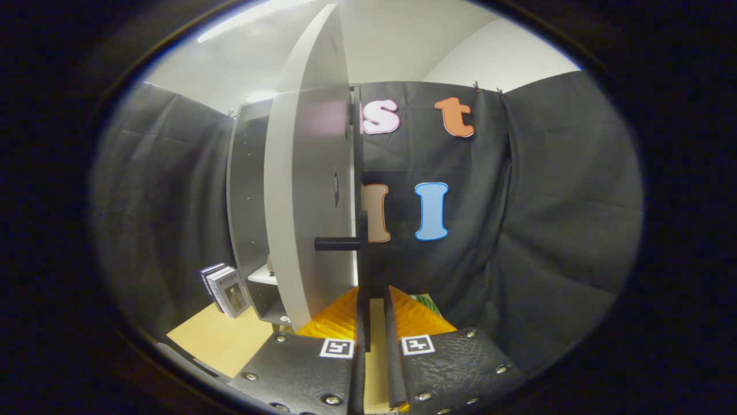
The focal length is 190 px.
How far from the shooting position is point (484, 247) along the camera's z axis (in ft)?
2.89

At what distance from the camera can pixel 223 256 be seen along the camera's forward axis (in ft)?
2.91

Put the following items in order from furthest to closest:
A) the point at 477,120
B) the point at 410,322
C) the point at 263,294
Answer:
1. the point at 477,120
2. the point at 263,294
3. the point at 410,322

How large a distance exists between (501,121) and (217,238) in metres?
1.82

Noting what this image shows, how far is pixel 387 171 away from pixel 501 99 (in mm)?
887

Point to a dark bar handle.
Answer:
(337, 244)

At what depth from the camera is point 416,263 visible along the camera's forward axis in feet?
3.02

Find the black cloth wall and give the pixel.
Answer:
(547, 219)

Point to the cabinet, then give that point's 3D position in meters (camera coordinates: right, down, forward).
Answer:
[249,202], at (-0.400, -0.048, 0.513)

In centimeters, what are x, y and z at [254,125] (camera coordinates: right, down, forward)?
(-40.5, -34.9, 47.6)

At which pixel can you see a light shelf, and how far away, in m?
(262,275), 0.485 m

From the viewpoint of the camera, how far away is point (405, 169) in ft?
2.77

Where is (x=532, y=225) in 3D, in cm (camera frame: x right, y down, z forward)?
(74.0, 5.4, 64.7)

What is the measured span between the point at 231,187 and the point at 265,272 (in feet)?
1.05

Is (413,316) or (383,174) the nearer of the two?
(413,316)

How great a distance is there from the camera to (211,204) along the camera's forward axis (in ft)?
2.70

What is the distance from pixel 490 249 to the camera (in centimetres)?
87.9

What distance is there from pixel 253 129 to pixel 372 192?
1.949ft

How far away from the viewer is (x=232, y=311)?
21.77 inches

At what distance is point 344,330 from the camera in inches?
3.15
